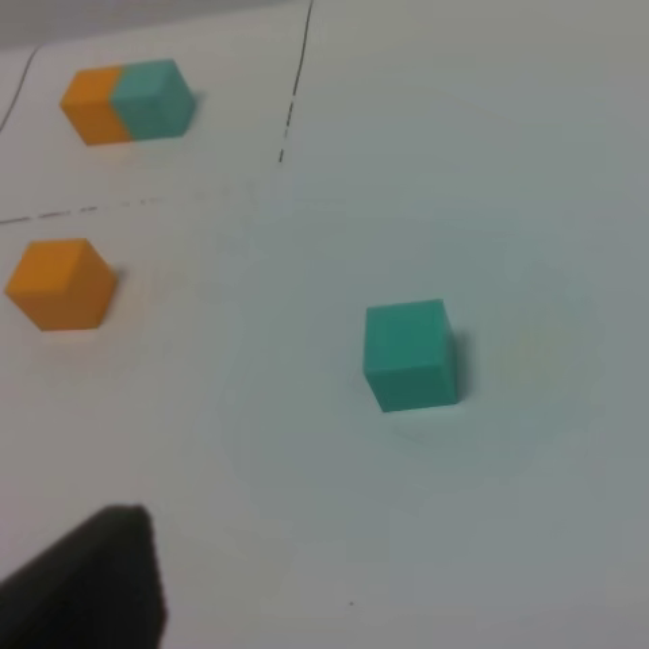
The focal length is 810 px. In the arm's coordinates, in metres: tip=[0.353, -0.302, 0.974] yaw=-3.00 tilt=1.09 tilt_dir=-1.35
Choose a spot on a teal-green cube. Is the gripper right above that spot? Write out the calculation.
Teal-green cube: at (410, 357)
Spot straight below the gripper: below the picture
Offset right in the picture: about -0.046 m
Offset up in the picture: about 0.194 m
Picture right, in the arm's axes = (cos(yaw), sin(yaw)) = (cos(-3.00), sin(-3.00)) = (-0.990, -0.141)
Picture up, in the arm's axes = (-sin(yaw), cos(yaw)) = (0.141, -0.990)
Move = offset right * picture right + offset up * picture up = -0.046 * (-0.990, -0.141) + 0.194 * (0.141, -0.990) = (0.073, -0.186) m
Goal = tip + move = (0.353, -0.302) + (0.073, -0.186) = (0.426, -0.488) m
Length of the move = sqrt(0.073^2 + (-0.186)^2) = 0.200 m
Lined up (within 0.02 m)? 0.200 >= 0.02, so no
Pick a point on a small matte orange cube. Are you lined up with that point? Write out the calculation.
Small matte orange cube: at (61, 284)
Spot straight below the gripper: below the picture
Offset right in the picture: about -0.257 m
Offset up in the picture: about 0.277 m
Picture right, in the arm's axes = (cos(yaw), sin(yaw)) = (cos(-3.00), sin(-3.00)) = (-0.990, -0.141)
Picture up, in the arm's axes = (-sin(yaw), cos(yaw)) = (0.141, -0.990)
Move = offset right * picture right + offset up * picture up = -0.257 * (-0.990, -0.141) + 0.277 * (0.141, -0.990) = (0.293, -0.238) m
Goal = tip + move = (0.353, -0.302) + (0.293, -0.238) = (0.646, -0.540) m
Length of the move = sqrt(0.293^2 + (-0.238)^2) = 0.377 m
Lined up (within 0.02 m)? 0.377 >= 0.02, so no
